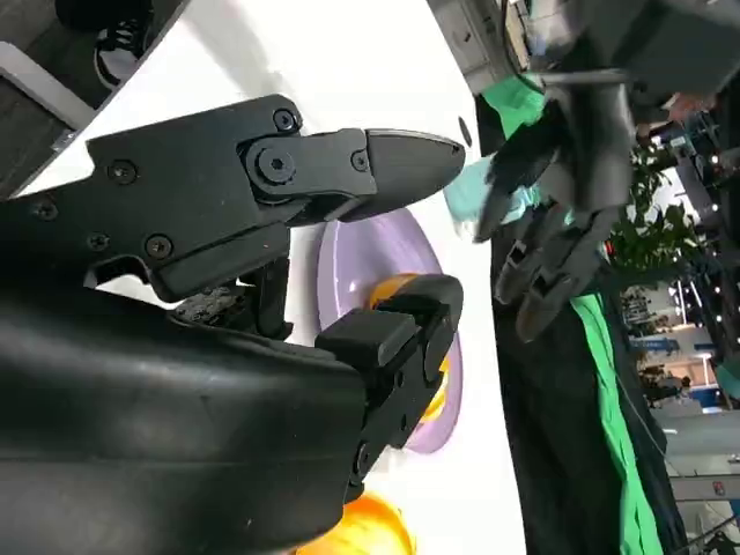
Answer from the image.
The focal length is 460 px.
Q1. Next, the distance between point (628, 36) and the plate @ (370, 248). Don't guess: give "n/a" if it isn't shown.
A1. About 22.1 cm, straight-line.

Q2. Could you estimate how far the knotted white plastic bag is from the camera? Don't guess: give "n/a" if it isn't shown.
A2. n/a

